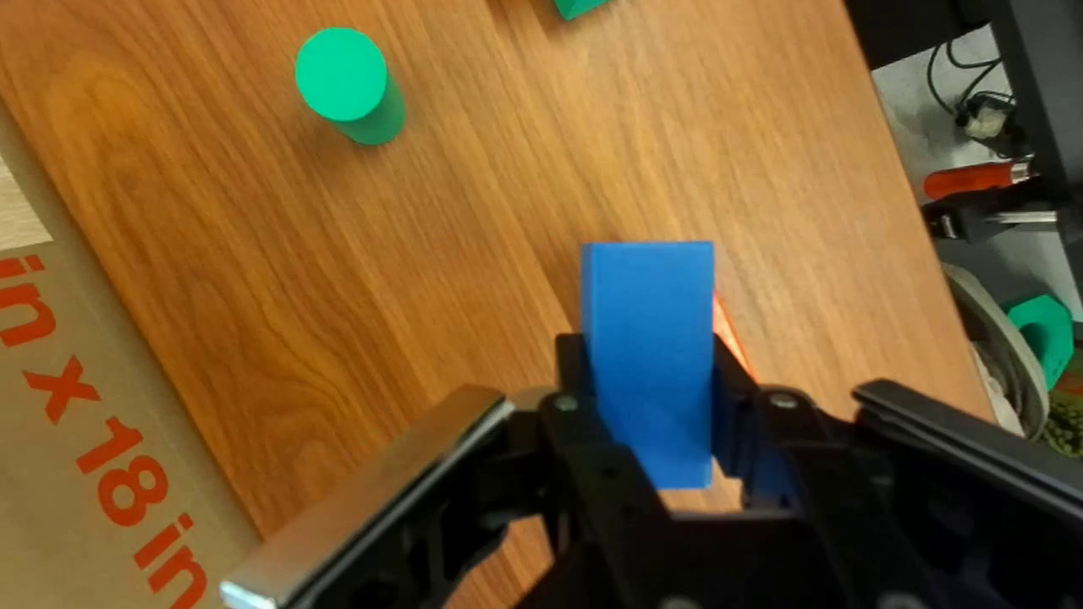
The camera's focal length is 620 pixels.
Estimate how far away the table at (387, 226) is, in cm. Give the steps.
Physical span ≈ 36.5 cm
Edges: (107, 273), (892, 143)
Span in the image = √((892 − 107)² + (273 − 143)²) = 796 px
Distance = focal length × physical span / span in the image = 620 × 36.5 / 796 = 28.4 cm
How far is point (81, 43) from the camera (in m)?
0.260
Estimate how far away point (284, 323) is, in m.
0.283
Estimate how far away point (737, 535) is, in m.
0.093
